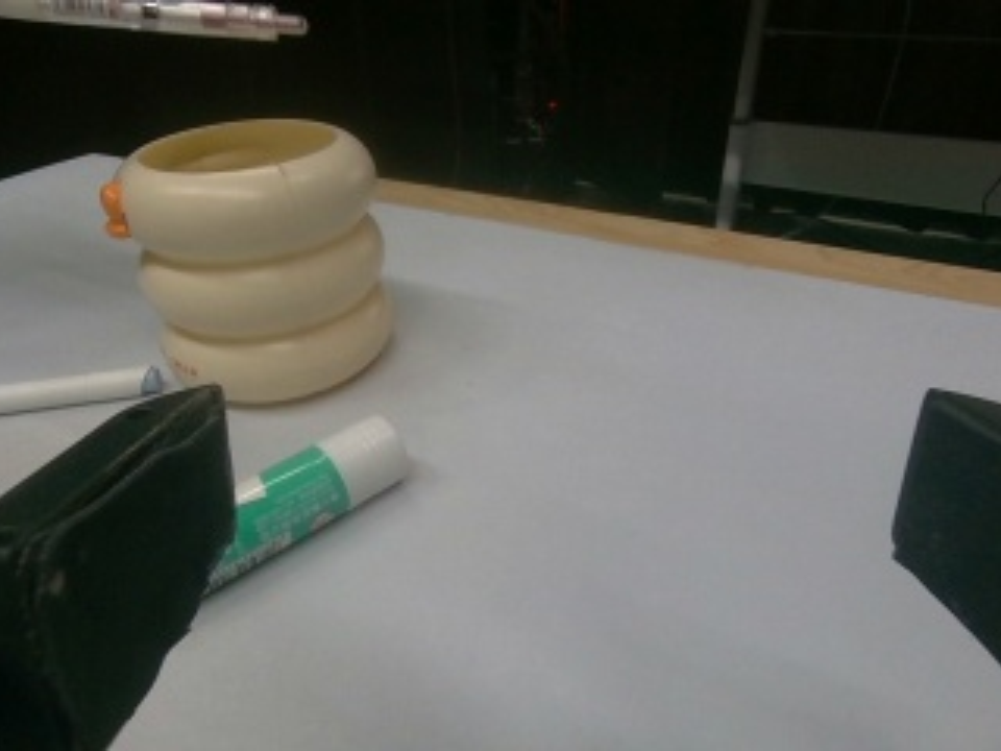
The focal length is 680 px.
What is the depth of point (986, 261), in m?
1.74
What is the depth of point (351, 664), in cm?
18.8
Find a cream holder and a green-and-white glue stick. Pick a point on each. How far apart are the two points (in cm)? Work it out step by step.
Cream holder: pixel (239, 198), depth ~ 23.8 cm
Green-and-white glue stick: pixel (348, 467), depth ~ 22.6 cm
Gap across the image ~ 10.2 cm
Depth gap = 23.8 - 22.6 = 1.2 cm
Straight-line distance = sqrt(gap across the image**2 + depth gap**2) = sqrt(10.2**2 + 1.2**2) = 10.3 cm
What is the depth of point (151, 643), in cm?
6.9
